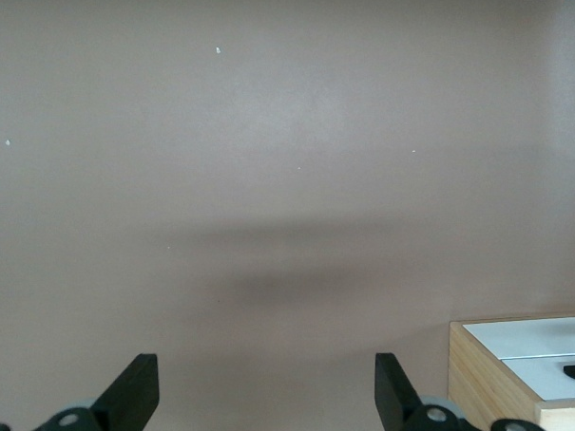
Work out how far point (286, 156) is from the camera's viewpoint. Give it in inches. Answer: ~20.5 in.
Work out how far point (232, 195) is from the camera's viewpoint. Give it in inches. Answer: ~20.8 in.
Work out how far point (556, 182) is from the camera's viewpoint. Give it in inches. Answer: ~20.8 in.
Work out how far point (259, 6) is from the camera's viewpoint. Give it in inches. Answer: ~19.3 in.
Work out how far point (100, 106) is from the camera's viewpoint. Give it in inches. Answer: ~19.9 in.
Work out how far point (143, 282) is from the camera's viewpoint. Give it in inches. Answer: ~21.4 in.
